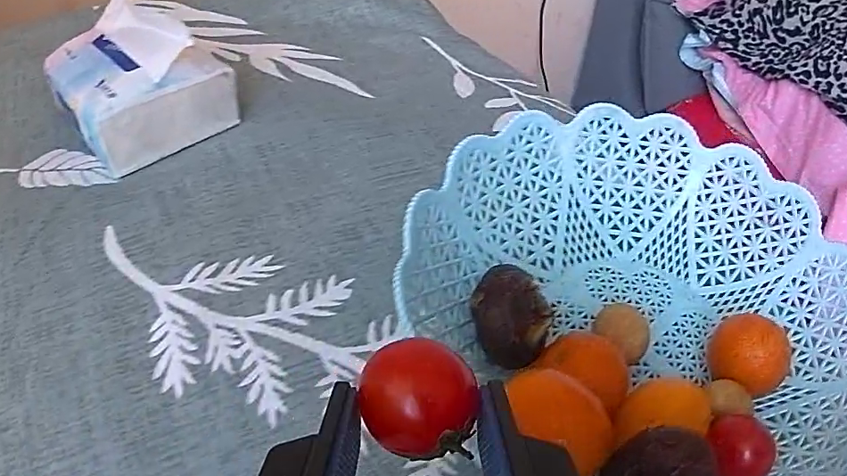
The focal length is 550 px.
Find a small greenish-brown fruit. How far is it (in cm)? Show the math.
Position in the image: (510, 310)
Edges: (476, 333), (545, 298)
Span in the image = √((545 - 476)² + (333 - 298)²) = 77 px
Physical span ≈ 3.0 cm
Distance from the camera = focal length · physical span / span in the image = 550 · 3.0 / 77 = 21.4 cm
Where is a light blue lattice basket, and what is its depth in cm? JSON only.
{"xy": [609, 206], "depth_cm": 27.1}
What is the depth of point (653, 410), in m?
0.177
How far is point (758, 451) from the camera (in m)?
0.160
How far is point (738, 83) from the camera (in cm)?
112.9
